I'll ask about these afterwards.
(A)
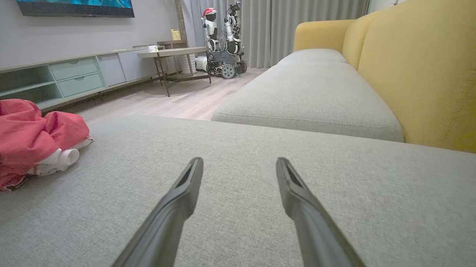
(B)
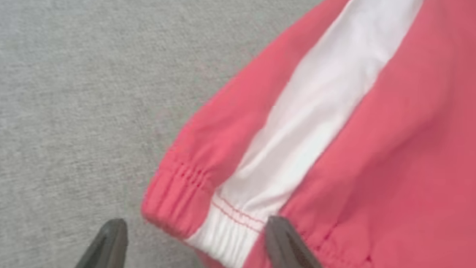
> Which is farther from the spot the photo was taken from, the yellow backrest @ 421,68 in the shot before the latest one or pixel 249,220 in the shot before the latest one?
The yellow backrest @ 421,68 in the shot before the latest one, I'd say.
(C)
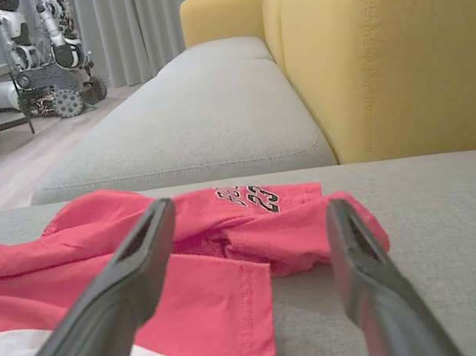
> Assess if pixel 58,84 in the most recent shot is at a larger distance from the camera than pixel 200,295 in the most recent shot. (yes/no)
yes
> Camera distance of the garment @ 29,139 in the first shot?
The camera is 0.239 m from the garment @ 29,139 in the first shot.
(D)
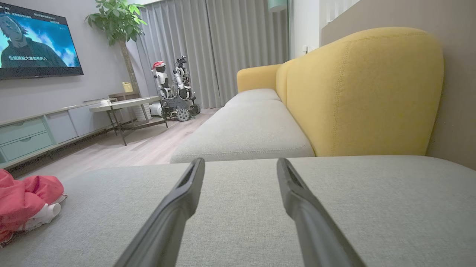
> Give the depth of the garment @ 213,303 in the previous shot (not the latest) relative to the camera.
About 0.229 m from the camera.
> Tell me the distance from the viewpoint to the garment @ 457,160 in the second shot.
I'd say 0.164 m.
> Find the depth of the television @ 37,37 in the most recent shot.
Depth: 1.885 m.
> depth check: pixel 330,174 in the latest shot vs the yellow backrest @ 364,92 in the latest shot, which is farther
The farther one is the yellow backrest @ 364,92 in the latest shot.
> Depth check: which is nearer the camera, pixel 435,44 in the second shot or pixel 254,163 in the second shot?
Pixel 254,163 in the second shot, it seems.
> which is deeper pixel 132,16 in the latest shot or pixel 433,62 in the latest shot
Looks like pixel 132,16 in the latest shot.
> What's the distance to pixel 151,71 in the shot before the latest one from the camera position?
Roughly 3.682 m from the viewpoint.
